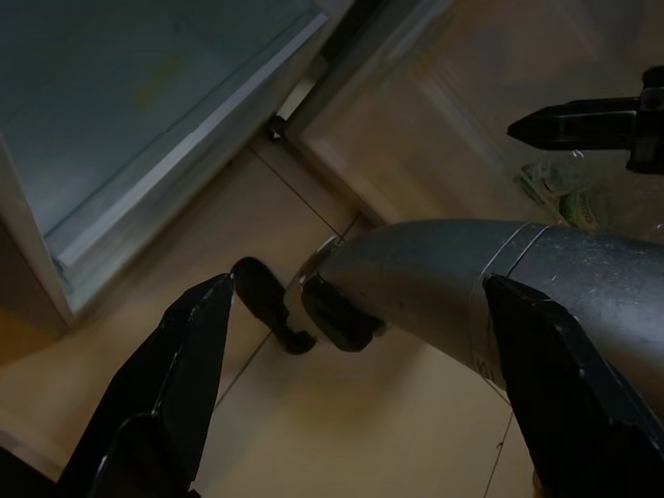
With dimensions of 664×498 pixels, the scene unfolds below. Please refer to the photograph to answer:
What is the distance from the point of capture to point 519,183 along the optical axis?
0.54 m

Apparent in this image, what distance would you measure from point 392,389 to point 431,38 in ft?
2.09

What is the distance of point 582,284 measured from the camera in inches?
7.67

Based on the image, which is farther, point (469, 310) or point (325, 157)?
point (325, 157)

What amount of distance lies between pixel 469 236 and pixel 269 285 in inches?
20.47

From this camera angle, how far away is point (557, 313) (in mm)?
85

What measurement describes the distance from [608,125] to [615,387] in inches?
9.21

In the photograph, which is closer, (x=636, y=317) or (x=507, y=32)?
(x=636, y=317)

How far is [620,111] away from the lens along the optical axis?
0.24 metres

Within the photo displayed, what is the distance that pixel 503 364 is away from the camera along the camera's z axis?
0.331 feet

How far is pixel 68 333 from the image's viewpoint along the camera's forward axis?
0.58 metres

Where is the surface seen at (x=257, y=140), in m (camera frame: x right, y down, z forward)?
(-0.148, -0.201, 0.799)

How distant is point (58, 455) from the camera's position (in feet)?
1.78

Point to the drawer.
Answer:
(136,125)

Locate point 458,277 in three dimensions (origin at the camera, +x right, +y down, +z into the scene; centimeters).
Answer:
(7.0, 1.8, 24.2)

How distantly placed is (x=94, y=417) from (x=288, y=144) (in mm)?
800

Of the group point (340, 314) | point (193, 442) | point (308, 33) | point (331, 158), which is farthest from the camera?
point (331, 158)

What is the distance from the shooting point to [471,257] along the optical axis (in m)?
0.24
